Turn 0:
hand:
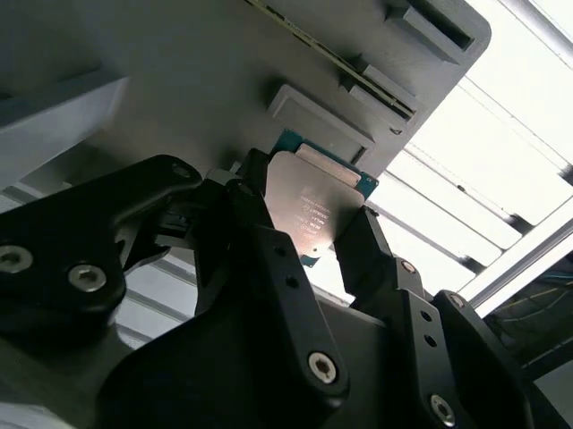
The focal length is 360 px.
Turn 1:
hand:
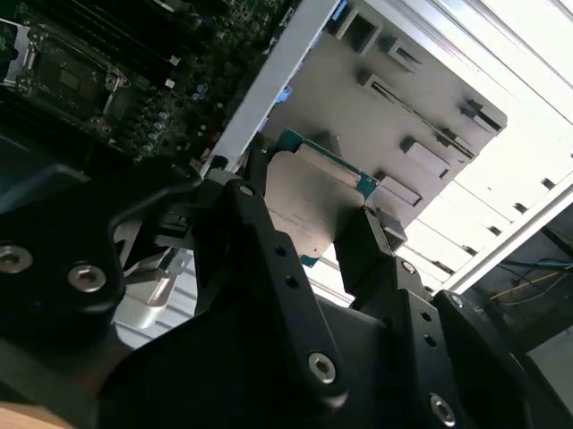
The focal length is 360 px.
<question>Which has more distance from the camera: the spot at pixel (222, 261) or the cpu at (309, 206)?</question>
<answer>The cpu at (309, 206).</answer>
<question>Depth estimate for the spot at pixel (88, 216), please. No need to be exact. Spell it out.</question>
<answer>Seven centimetres.</answer>
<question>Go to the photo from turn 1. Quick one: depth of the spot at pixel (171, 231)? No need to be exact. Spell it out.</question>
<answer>Ten centimetres.</answer>
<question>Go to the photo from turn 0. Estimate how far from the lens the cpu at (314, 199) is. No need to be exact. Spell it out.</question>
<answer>Fourteen centimetres.</answer>
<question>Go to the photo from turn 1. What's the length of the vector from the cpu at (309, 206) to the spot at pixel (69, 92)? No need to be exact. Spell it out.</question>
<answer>Thirty-two centimetres.</answer>
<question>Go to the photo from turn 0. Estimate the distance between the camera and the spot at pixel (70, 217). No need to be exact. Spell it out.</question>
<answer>Seven centimetres.</answer>
